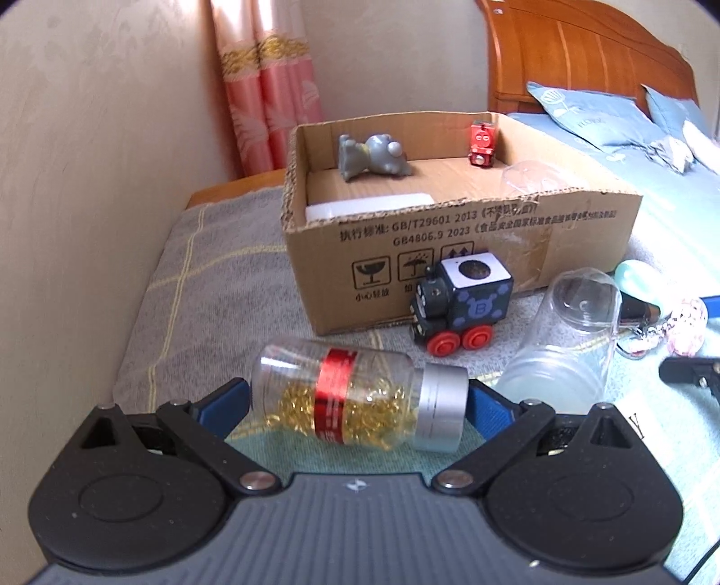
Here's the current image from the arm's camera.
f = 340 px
Work out whether the point at <349, 249> or the point at <416, 74> is the more distant one. Answer: The point at <416, 74>
Work out whether the point at <594, 253> or the point at <578, 325> is the more distant one. Answer: The point at <594, 253>
Work out whether the point at <533, 416> or the point at <250, 240> is the more distant one. Answer: The point at <250, 240>
Next, the distance between the point at <250, 240> and the point at <416, 74>. Answer in m. Answer: 1.235 meters
Along the viewing direction, how far away is the point at <505, 310>? Answer in m. Answer: 0.173 meters
